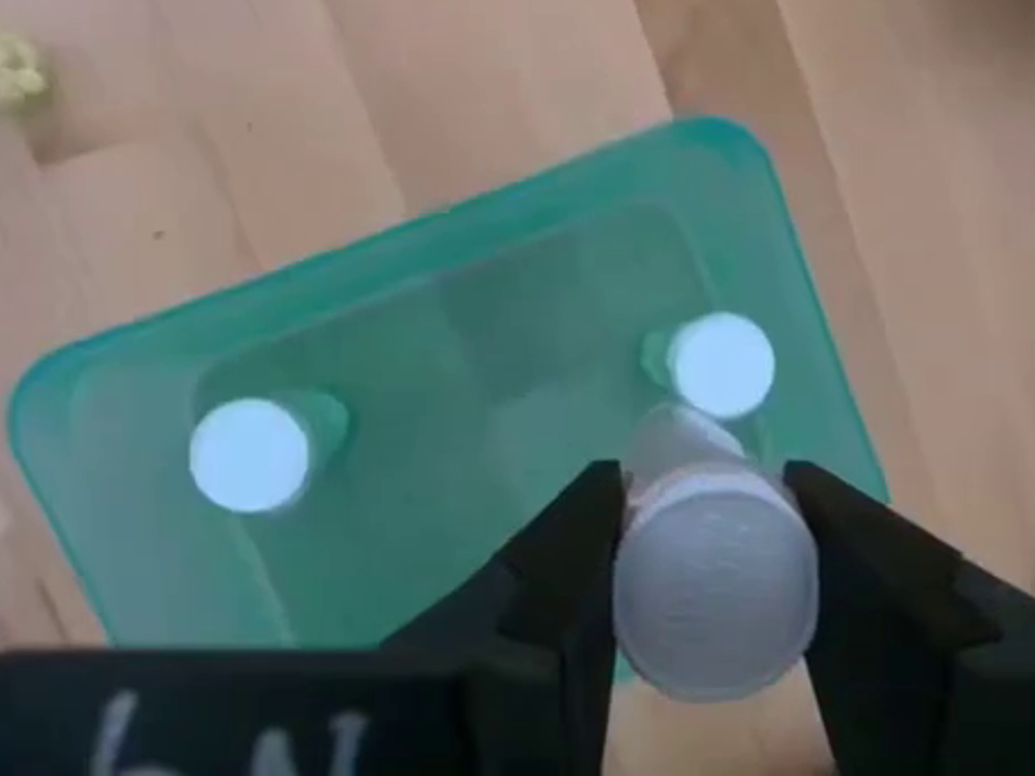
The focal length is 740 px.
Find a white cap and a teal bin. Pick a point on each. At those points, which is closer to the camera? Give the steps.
White cap: pixel (250, 457), depth ≈ 16.6 cm
Teal bin: pixel (466, 323), depth ≈ 23.9 cm
Depths: 16.6 < 23.9
Answer: white cap
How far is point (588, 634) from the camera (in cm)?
7.3
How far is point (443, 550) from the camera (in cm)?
24.2
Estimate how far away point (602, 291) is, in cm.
24.7
